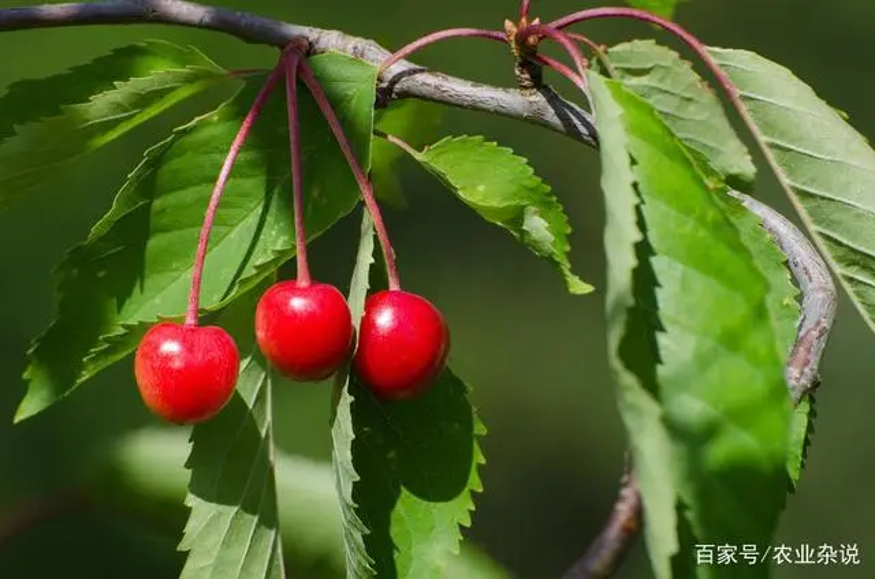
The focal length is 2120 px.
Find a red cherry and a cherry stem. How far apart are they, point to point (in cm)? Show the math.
Red cherry: at (401, 344), depth ≈ 35.8 cm
Cherry stem: at (223, 185), depth ≈ 37.3 cm
Offset in the image plane ≈ 4.2 cm
Depth offset = 37.3 − 35.8 = 1.5 cm
Straight-line distance = √(offset in the image plane² + depth offset²) = √(4.2² + 1.5²) = 4.5 cm
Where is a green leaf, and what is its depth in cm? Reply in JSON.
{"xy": [172, 219], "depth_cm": 37.8}
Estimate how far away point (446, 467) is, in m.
0.381
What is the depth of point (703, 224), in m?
0.327
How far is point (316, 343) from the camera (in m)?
0.354
